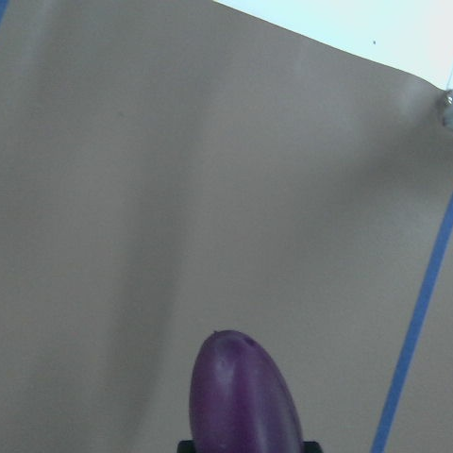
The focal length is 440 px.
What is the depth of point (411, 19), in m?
0.38
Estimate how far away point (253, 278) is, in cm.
34.7
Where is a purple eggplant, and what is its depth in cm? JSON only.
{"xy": [242, 410], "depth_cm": 14.1}
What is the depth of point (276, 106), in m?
0.36
